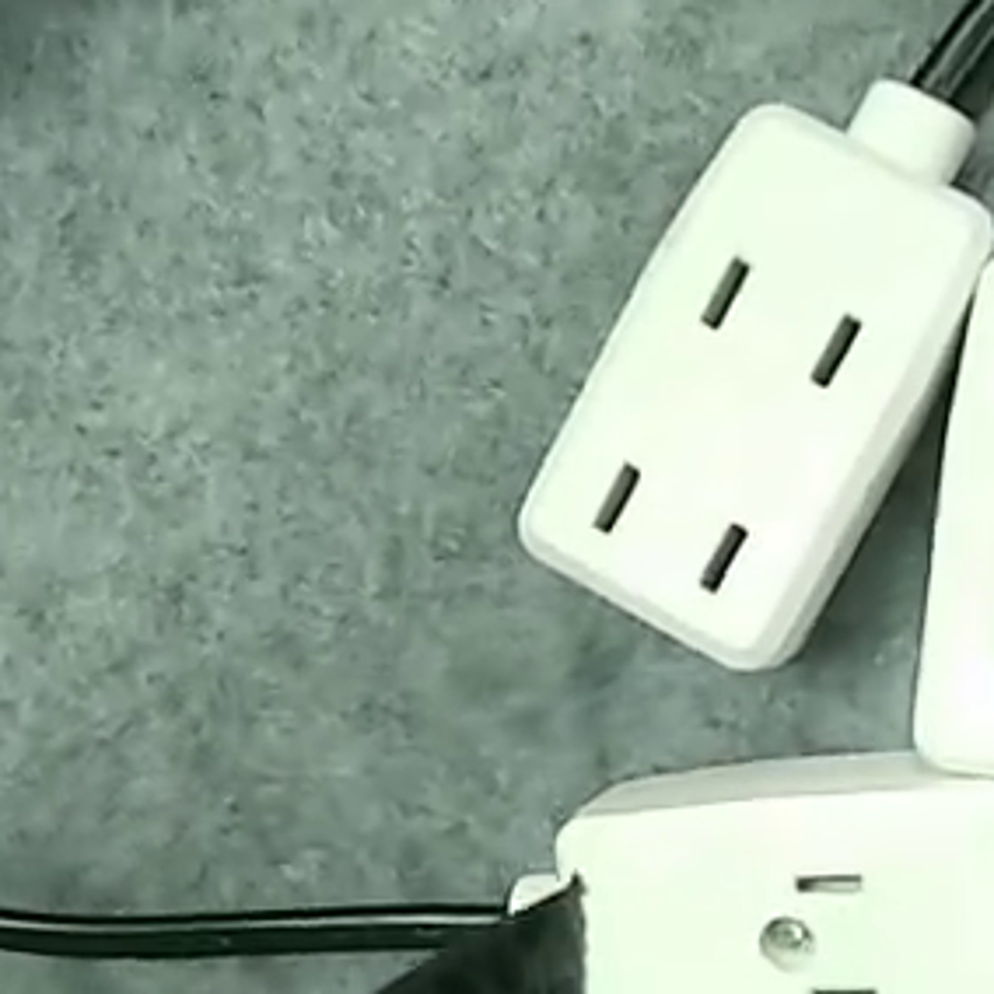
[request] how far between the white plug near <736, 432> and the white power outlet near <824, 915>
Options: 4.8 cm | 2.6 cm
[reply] 4.8 cm
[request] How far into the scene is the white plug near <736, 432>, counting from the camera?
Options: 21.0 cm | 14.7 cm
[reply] 14.7 cm
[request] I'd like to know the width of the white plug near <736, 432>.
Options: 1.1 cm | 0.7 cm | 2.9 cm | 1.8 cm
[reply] 2.9 cm
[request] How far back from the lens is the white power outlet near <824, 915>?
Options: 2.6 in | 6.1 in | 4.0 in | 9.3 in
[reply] 6.1 in
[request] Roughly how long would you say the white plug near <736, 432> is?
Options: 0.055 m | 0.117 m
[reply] 0.055 m
